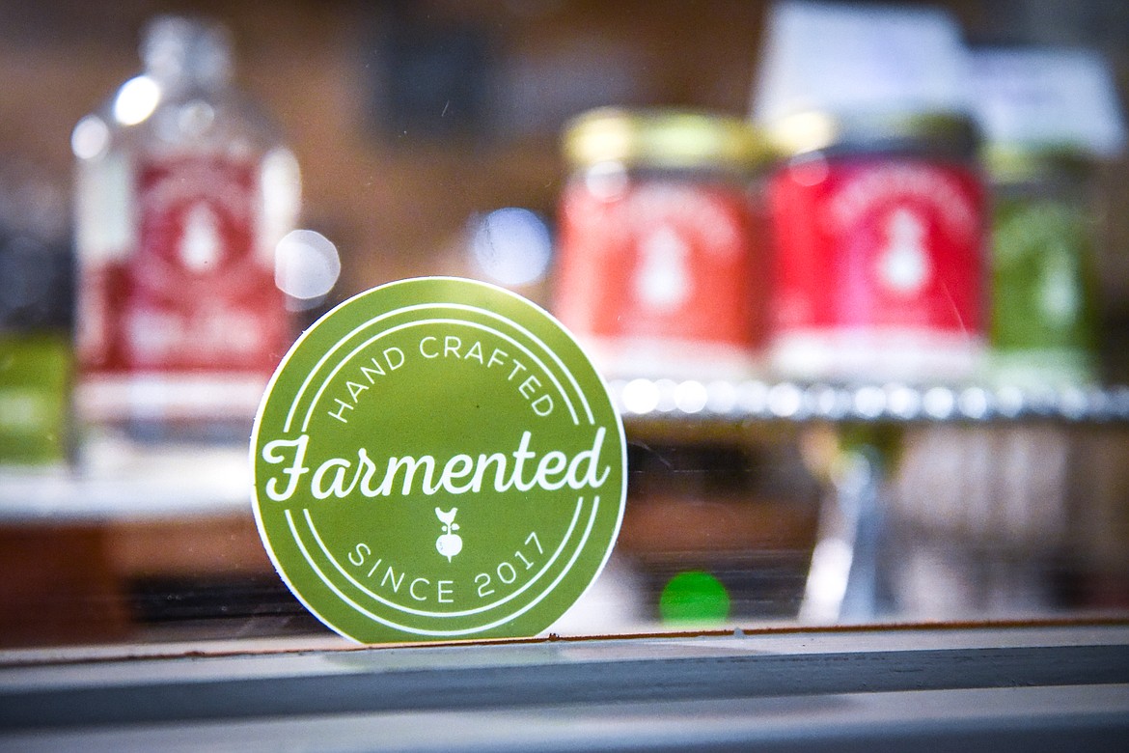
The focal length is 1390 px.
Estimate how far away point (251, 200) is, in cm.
53.7
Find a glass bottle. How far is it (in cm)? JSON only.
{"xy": [179, 243], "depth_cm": 52.3}
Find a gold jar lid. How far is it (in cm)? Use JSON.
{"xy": [875, 132], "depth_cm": 52.1}
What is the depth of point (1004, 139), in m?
0.58
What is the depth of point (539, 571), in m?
0.38
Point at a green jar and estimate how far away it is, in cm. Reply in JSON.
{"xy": [1042, 268], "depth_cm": 57.7}
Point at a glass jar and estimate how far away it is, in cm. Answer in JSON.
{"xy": [878, 250], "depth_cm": 51.8}
